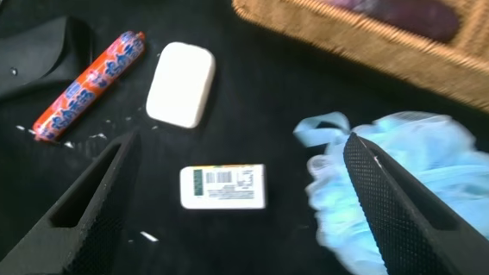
> how wide would u say the white rounded soap bar located at (184,71) is
(Unit: cm)
6.1
> Along whichever side is longest, how long is the white rounded soap bar located at (184,71), in cm?
8.6
